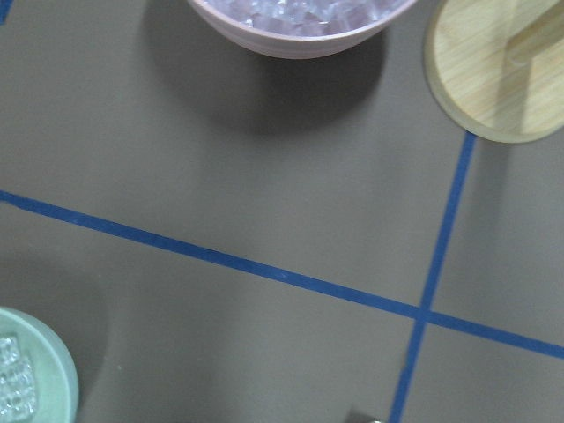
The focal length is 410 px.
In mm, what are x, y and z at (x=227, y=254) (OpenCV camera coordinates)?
(-44, 35, 325)

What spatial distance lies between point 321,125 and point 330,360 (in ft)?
0.626

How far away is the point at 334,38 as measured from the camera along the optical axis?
0.804 ft

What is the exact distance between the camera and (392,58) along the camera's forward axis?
34.8 cm

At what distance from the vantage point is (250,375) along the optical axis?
31.9 cm

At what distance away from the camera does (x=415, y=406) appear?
0.325 m

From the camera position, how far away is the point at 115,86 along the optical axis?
12.98 inches

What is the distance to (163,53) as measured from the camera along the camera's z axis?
1.098 feet

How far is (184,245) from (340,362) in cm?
15.5

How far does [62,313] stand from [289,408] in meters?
0.191

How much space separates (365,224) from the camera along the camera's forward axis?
33.4cm

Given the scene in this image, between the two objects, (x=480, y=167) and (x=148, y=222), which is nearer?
(x=148, y=222)

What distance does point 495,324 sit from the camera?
335 mm

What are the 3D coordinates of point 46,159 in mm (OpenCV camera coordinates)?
(-187, -40, 321)

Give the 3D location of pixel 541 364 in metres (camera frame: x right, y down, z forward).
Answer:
(0.214, 0.128, 0.335)

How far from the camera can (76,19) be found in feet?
1.091

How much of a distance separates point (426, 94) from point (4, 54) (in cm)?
34.8

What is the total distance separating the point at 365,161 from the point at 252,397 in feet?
0.687

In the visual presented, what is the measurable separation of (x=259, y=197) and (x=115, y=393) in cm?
18.7

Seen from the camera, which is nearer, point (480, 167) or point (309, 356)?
point (309, 356)

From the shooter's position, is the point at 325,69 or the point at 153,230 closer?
the point at 153,230
